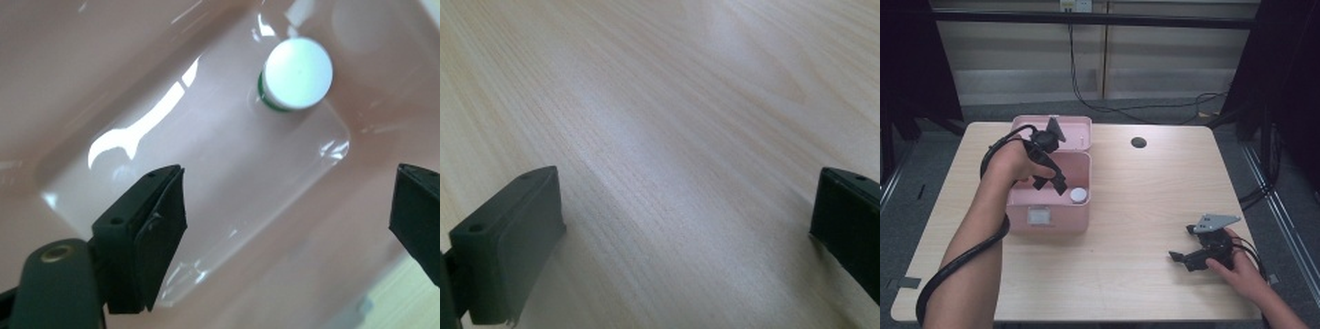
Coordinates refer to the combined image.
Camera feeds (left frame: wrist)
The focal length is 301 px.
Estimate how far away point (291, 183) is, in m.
0.24
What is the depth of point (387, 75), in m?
0.16
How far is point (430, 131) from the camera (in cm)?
15.2
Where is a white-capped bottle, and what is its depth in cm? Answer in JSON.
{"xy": [297, 73], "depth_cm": 17.5}
